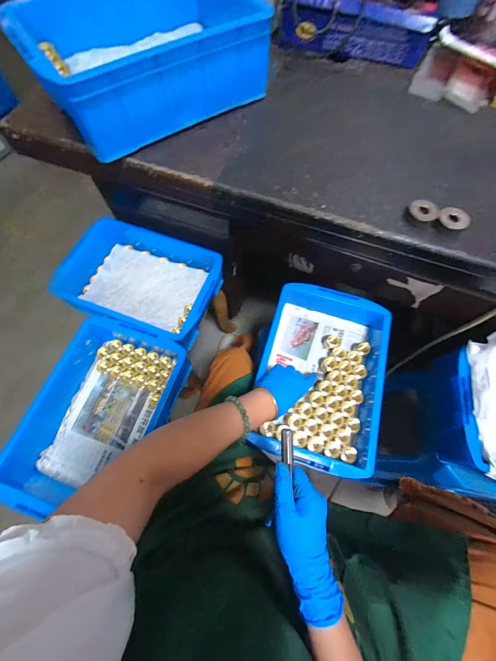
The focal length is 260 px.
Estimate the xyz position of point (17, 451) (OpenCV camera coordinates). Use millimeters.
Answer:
(-462, 244, 516)

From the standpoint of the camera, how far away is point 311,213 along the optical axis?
390 mm

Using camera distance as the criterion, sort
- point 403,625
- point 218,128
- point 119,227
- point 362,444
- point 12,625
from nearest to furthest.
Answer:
point 12,625 → point 403,625 → point 218,128 → point 362,444 → point 119,227

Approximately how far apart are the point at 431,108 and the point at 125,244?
28.94 inches

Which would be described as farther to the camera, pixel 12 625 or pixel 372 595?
pixel 372 595

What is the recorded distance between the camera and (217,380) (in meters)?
0.561

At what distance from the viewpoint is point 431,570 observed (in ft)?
1.231

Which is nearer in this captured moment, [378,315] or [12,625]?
[12,625]

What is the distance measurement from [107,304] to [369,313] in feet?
2.022

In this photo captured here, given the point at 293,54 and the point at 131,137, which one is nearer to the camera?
the point at 131,137

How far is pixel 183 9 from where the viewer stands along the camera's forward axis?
0.488 m

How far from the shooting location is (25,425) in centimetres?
52.6

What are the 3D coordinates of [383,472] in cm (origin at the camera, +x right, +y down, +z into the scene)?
(38.6, 40.7, 73.7)

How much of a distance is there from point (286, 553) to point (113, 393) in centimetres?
47.1

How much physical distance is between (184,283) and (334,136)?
1.461 ft

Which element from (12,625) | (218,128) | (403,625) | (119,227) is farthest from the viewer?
(119,227)

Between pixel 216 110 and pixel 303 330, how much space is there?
1.502ft

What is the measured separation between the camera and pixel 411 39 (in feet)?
1.637

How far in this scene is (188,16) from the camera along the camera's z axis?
496 millimetres

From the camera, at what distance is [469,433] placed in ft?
1.560

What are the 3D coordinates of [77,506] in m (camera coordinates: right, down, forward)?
(-0.162, 0.167, 0.244)

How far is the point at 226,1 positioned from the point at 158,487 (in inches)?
33.08

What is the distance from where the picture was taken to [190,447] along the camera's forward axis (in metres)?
0.327
